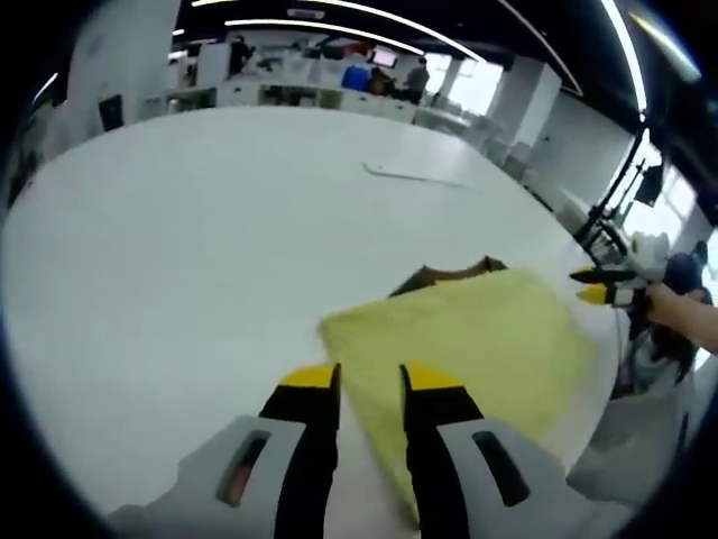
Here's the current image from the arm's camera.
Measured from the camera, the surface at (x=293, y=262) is 9 inches away.
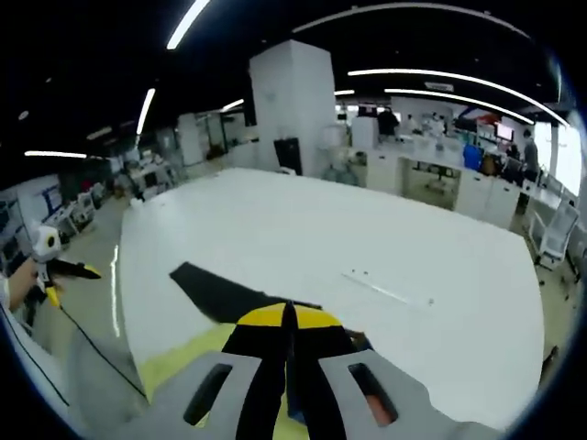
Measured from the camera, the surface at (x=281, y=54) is 87 inches away.
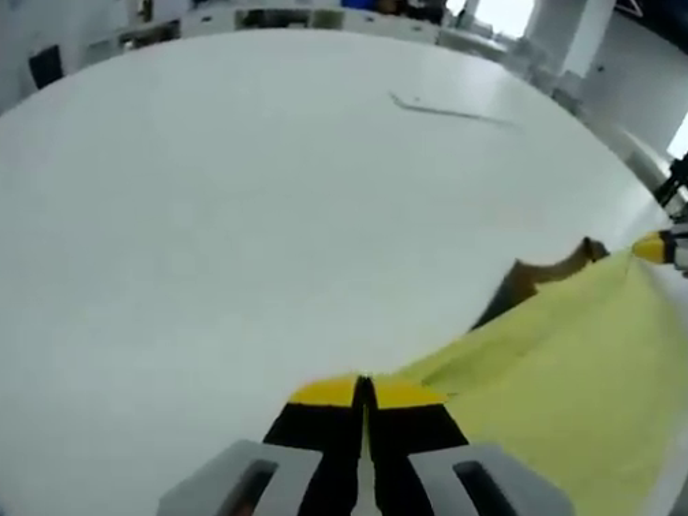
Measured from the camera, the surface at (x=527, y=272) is 7 inches away.
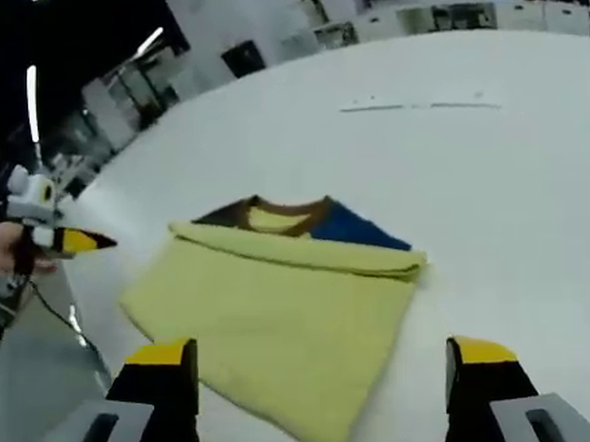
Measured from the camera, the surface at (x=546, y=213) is 7 inches away.
